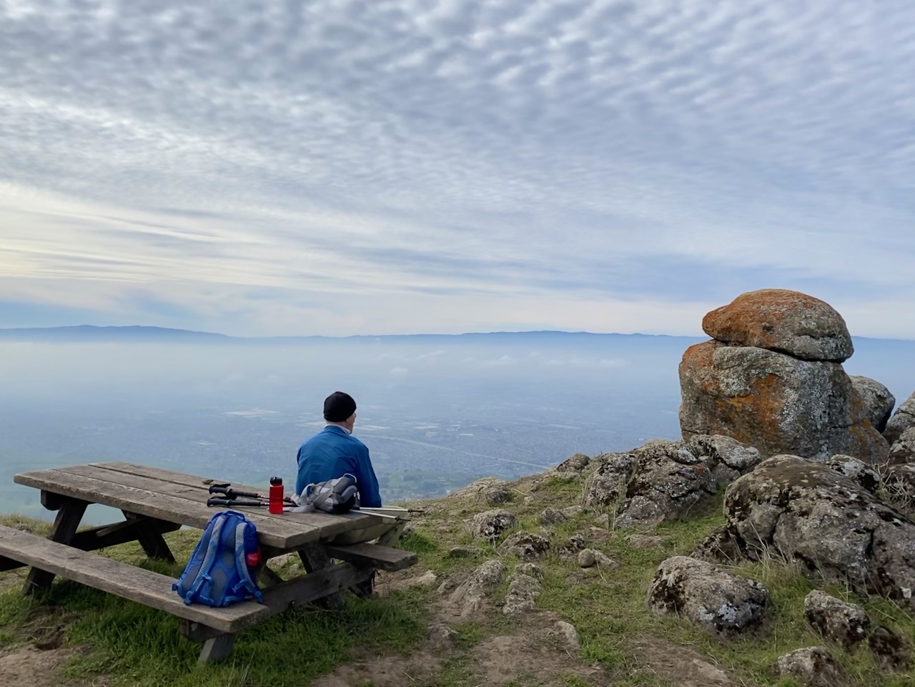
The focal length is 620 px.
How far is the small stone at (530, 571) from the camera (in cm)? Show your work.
Endpoints: (515, 566), (543, 573)
Actual size ~ 33.6 cm
Apparent size = sqrt((543 - 515)**2 + (573 - 566)**2) = 29 px
Depth = focal length * actual size / apparent size = 620 * 33.6 / 29 = 718.3 cm
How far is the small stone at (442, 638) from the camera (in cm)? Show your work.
Endpoints: (427, 637), (458, 637)
Actual size ~ 29.4 cm
Apparent size = 458 - 427 = 31 px
Depth = focal length * actual size / apparent size = 620 * 29.4 / 31 = 588.0 cm
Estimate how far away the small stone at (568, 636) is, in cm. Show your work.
Endpoints: (556, 621), (578, 648)
Actual size ~ 33.1 cm
Apparent size = sqrt((578 - 556)**2 + (648 - 621)**2) = 35 px
Depth = focal length * actual size / apparent size = 620 * 33.1 / 35 = 586.3 cm
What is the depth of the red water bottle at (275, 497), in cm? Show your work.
Endpoints: (277, 476), (275, 514)
Actual size ~ 35.4 cm
Apparent size = sqrt((277 - 275)**2 + (514 - 476)**2) = 38 px
Depth = focal length * actual size / apparent size = 620 * 35.4 / 38 = 577.6 cm
